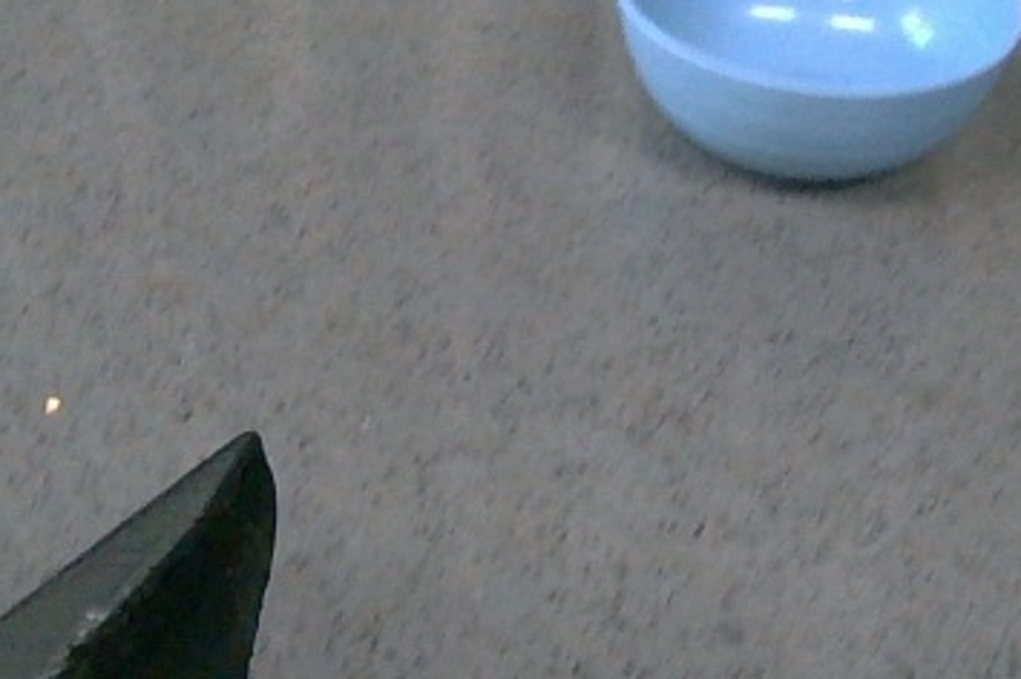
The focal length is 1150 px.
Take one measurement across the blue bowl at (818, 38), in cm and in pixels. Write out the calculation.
Real size ≈ 12.3 cm
Edge pixels: (625, 38), (1019, 38)
Size in pixels = 1019 - 625 = 394 px
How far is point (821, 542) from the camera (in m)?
0.274
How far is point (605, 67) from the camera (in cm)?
43.8
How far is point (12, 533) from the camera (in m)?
0.268
